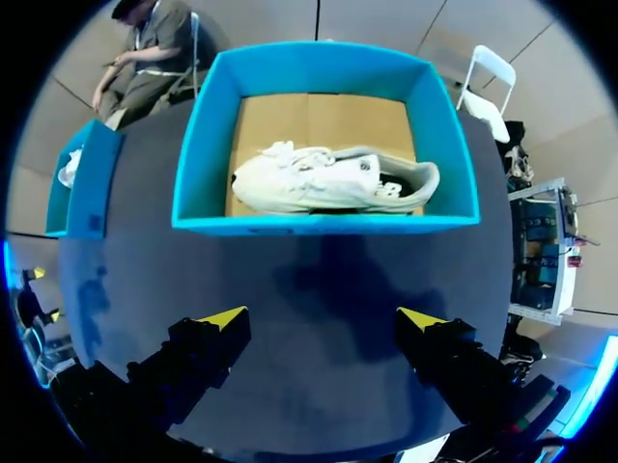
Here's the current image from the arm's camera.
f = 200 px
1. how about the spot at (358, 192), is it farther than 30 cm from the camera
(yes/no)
No.
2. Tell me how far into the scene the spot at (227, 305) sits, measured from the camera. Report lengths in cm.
31
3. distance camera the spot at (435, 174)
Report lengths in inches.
9
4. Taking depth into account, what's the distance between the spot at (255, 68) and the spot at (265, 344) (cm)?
49
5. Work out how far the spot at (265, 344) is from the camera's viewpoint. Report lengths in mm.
313
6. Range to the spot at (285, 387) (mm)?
309
